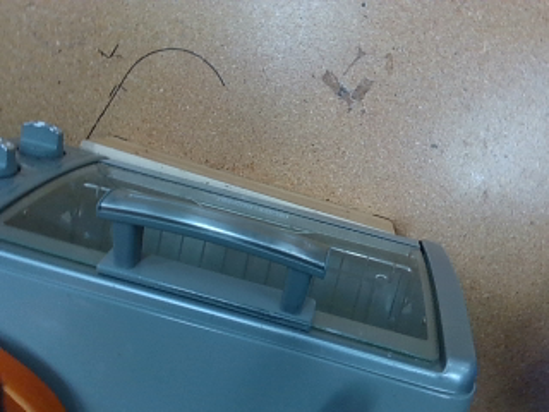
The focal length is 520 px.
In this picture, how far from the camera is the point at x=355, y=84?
20.0 inches
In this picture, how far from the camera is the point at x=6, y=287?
12.0 inches
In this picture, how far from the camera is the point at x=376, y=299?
16.1 inches
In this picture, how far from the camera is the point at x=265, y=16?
20.1 inches
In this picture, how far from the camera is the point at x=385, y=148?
20.3 inches
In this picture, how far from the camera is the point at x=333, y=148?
20.5 inches
